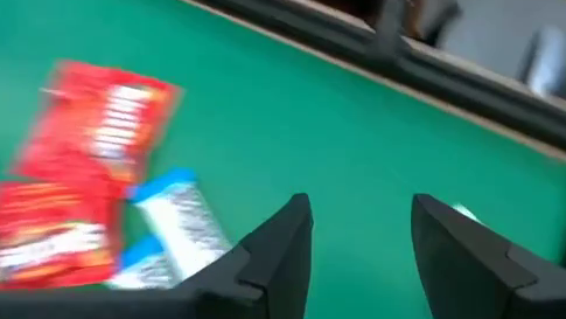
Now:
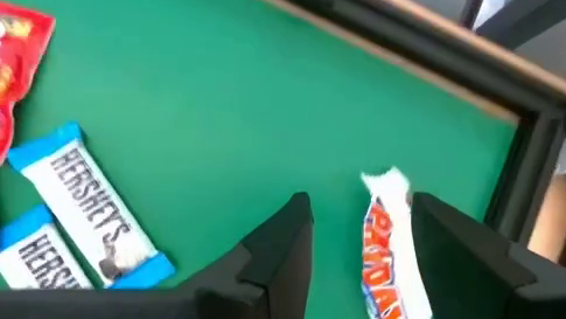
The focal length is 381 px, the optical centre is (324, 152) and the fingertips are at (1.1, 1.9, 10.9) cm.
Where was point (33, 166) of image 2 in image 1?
[152, 200]
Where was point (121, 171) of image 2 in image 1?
[226, 214]
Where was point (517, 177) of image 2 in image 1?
out of view
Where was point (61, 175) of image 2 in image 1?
[175, 208]
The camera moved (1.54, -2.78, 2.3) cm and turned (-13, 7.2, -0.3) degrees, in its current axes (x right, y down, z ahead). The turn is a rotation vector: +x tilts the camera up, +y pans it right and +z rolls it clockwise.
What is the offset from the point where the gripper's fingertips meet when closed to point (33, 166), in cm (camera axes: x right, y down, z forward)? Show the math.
Match in image 1: (152, 200)
Lens distortion: small
Corrected for the turn = (152, 200) rotated by (13, -7.2, 0.3) degrees = (91, 112)
Disparity in x = 91 − 33 = 58 px
Pixels from centre = 91 − 324 = -233 px
Depth = (focal length × move right − pixels from centre × move ahead) ÷ disparity = (381 × 1.54 − (-233) × 2.3) ÷ 58 = (586.74 − (-535.9)) ÷ 58 = 1122.64 ÷ 58 = 19.4 cm
Right of the camera ≈ -15.0 cm
Down from the camera ≈ 0.7 cm
Offset = (right, down, depth) − fingertips = (-15.0, 0.7, 19.4) − (1.1, 1.9, 10.9) = (-16.1, -1.2, 8.5) cm
If I closed now, would that point be between the fingertips? no
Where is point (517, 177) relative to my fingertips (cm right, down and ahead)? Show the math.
Match in image 1: out of view, so can't triangulate
Depth by eye ≈ 21.0 cm
Right of the camera = (x − centre x) × depth ÷ focal length = (517 − 324) × 21.0 ÷ 381 = 10.6 cm
Down from the camera = (y − centre y) × depth ÷ focal length = (177 − 152) × 21.0 ÷ 381 = 1.4 cm
Offset = (right, down, depth) − fingertips = (10.6, 1.4, 21.0) − (1.1, 1.9, 10.9) = (9.5, -0.5, 10.1) cm
If I closed now, would that point be between the fingertips? no
